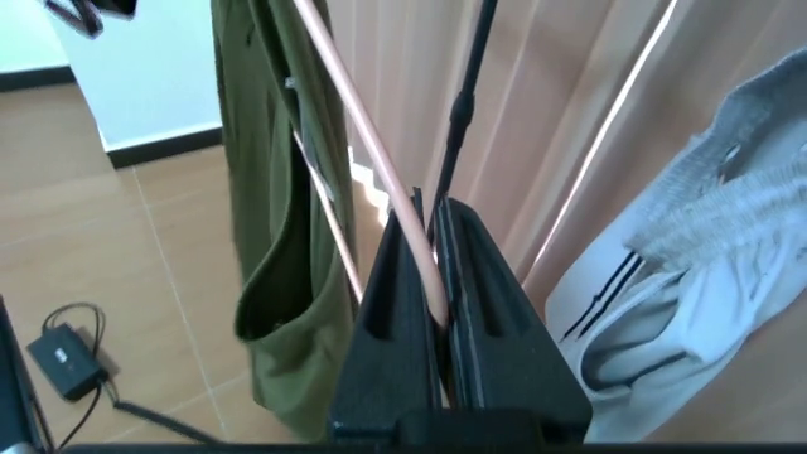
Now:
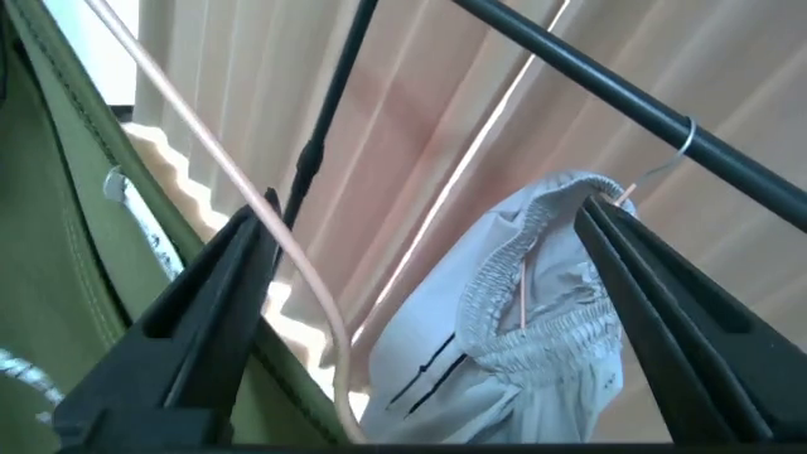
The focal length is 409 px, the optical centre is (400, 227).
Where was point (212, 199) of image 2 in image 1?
[372, 176]
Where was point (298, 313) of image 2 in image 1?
hidden
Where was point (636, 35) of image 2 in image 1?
out of view
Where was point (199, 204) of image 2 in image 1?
[362, 182]
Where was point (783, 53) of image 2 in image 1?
out of view
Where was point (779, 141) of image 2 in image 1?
out of view
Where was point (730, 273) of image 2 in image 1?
out of view
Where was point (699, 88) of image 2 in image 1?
out of view
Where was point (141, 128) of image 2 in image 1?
hidden
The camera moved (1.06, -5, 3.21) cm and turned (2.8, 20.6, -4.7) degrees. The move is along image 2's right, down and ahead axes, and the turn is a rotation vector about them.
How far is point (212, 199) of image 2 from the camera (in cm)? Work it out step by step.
In image 1: (372, 176)
Lens distortion: small
Without the rotation = (372, 176) rotated by (-2.8, -20.6, 4.7) degrees = (218, 184)
Shift in y = 184 − 199 = -15 px
Pixels from centre = 184 − 227 = -43 px
Depth = (focal length × move down − pixels from centre × move ahead) / shift = (409 × (-5) − (-43) × 3.21) / (-15) = (-2045 − (-138.03)) / (-15) = -1906.97 / (-15) = 127.1 cm
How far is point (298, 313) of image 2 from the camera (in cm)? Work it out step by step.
In image 1: hidden, so can't triangulate
Estimated depth ≈ 116.5 cm
